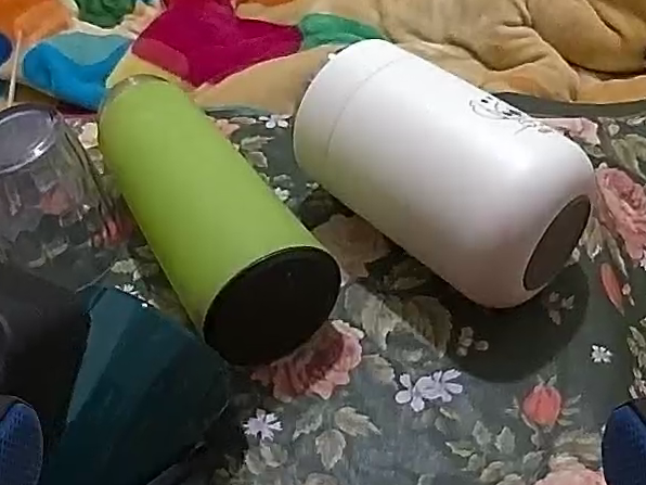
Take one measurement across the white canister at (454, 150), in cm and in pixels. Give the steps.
Real size ~ 7.8 cm
Opposite edges: (390, 236), (495, 97)
Size in the image = sqrt((495 - 390)**2 + (236 - 97)**2) = 174 px
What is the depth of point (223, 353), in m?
0.276
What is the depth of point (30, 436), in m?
0.112
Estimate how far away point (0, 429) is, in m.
0.102
